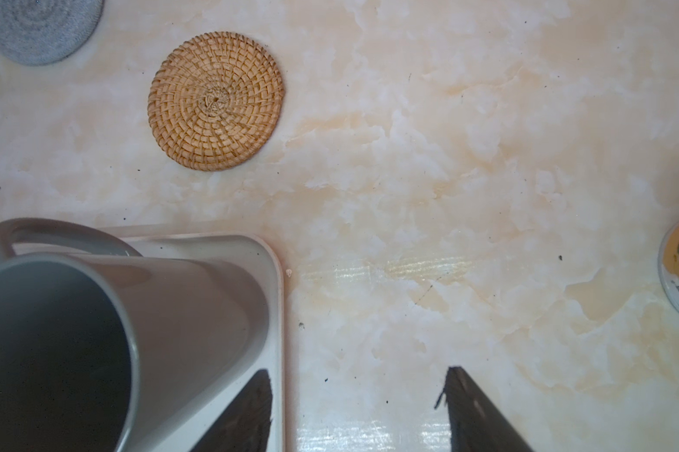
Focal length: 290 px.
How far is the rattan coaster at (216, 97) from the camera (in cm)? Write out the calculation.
Real size ≈ 10.7 cm
Edge pixels: (197, 169), (232, 32)
Size in the image = √((232 - 197)² + (169 - 32)²) = 141 px
Depth = focal length · real size / size in the image = 290 · 10.7 / 141 = 22.0 cm
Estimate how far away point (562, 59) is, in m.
0.221
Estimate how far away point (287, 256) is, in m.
0.211
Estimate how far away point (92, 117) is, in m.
0.238
